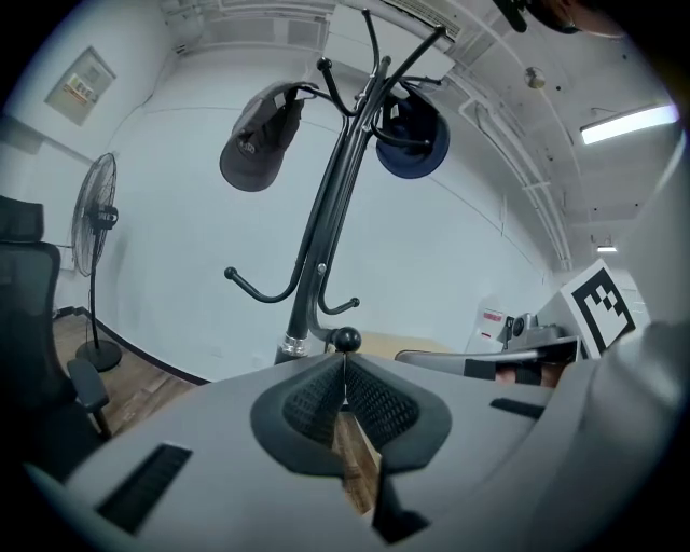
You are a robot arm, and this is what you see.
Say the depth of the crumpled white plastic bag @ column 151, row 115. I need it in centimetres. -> Not in this picture
how far is it the spot at pixel column 276, row 169 to the spot at pixel column 333, row 323
I need it in centimetres. -> Approx. 103 cm
Point to the rack, then give the depth in centimetres. -> column 323, row 237, 23 cm
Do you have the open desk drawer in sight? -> Nope
